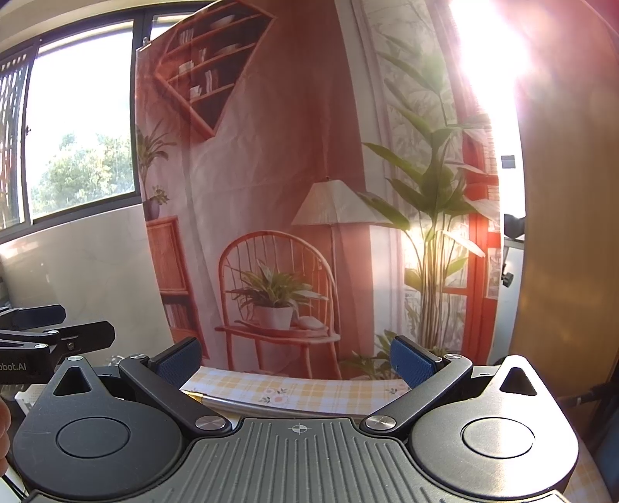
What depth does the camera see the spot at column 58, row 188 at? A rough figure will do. about 47 inches
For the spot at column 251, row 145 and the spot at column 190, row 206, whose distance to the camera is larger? the spot at column 190, row 206
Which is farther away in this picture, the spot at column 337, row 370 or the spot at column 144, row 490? the spot at column 337, row 370
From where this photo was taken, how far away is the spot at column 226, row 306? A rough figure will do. about 40 inches
